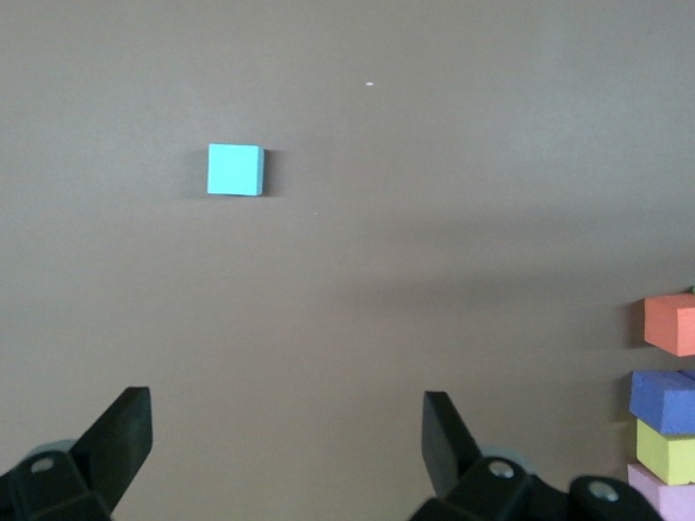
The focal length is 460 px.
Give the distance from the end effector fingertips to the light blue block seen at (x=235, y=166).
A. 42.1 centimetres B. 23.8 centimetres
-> A
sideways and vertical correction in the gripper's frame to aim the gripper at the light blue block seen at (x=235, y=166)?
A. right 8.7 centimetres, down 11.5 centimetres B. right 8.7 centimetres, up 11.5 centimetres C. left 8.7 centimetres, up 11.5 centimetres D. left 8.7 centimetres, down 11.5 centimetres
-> C
